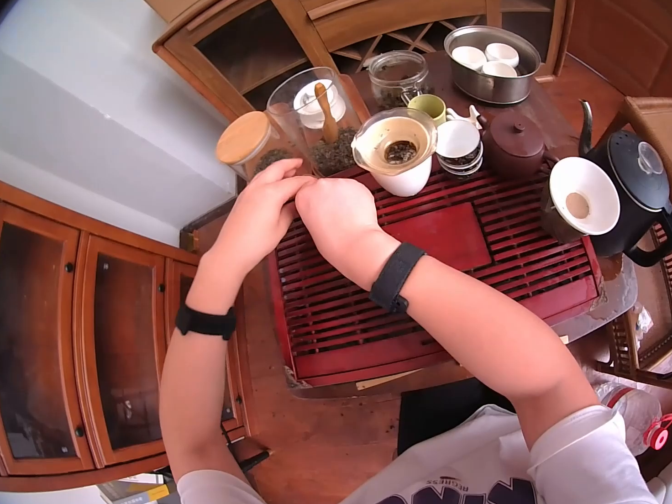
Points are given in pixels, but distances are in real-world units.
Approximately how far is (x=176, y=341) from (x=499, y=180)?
1.332 feet

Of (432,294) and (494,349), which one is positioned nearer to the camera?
(494,349)

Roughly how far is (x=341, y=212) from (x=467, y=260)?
160mm

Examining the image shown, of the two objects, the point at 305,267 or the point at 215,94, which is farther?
the point at 215,94

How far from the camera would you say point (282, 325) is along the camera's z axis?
1.185 ft

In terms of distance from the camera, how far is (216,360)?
0.257m

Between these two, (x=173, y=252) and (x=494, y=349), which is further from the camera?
(x=173, y=252)

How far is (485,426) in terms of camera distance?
0.963ft

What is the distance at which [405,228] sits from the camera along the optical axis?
338 millimetres

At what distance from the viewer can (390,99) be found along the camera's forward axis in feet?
1.419

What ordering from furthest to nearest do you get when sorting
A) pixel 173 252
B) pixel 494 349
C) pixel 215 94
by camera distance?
pixel 173 252 → pixel 215 94 → pixel 494 349

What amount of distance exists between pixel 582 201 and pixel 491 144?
132 millimetres

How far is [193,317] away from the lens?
23.9 centimetres

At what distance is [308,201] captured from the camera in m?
0.270

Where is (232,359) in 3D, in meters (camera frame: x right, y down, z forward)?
(-0.460, 0.465, 1.113)

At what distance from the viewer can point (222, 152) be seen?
39.9cm

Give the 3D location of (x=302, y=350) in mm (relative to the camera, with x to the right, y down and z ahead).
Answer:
(-45, 128, 349)

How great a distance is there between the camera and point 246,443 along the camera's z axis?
3.490 ft

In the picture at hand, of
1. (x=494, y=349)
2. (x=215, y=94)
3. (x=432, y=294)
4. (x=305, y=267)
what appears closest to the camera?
(x=494, y=349)

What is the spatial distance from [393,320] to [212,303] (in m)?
0.203

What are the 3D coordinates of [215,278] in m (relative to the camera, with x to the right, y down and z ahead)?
(-0.118, 0.024, 0.255)

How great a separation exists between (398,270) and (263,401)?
3.825 feet

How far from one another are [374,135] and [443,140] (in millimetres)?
80
